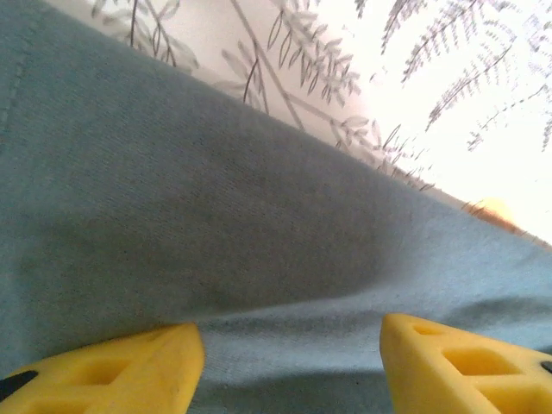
Operator: Please tell me the depth of the point at (127,149) as seen from the camera. Tell me briefly.
Robot: 7.6 centimetres or so.
Operator: How far is the point at (332,248) from the point at (249,260)? Tell me briefly.
Robot: Looks like 2.6 centimetres.
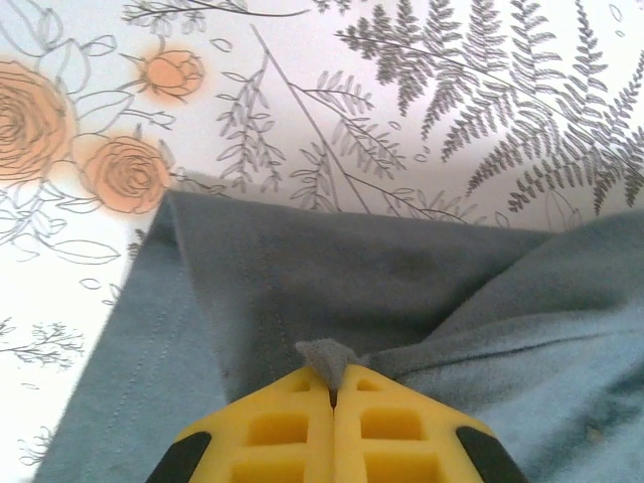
Operator: Please tell me the depth of the point at (488,82) as seen from the camera. Tell me briefly.
Robot: 16.5 centimetres or so.
Operator: How far is the point at (348,363) from the point at (53,468)? Tell me briefly.
Robot: Looks like 12.2 centimetres.
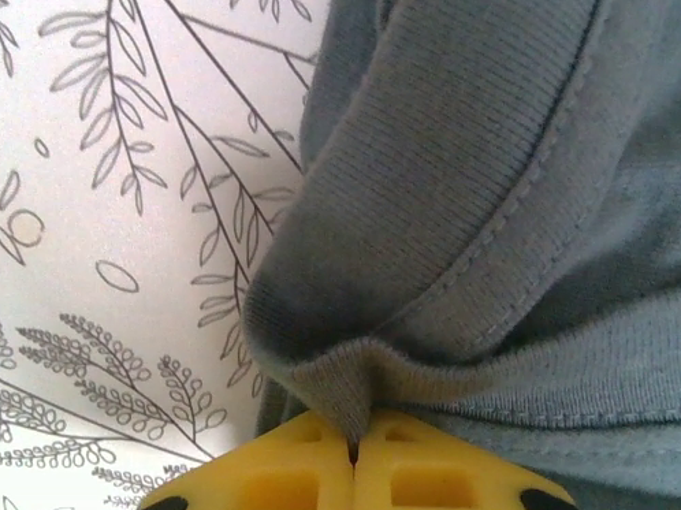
Operator: Please tell me the depth of the point at (231,367) as seen from the camera. Tell me briefly.
Robot: 9.8 centimetres or so.
Operator: How far is the point at (425,36) from the point at (492,311)? Tell me briefly.
Robot: Looks like 3.9 centimetres.
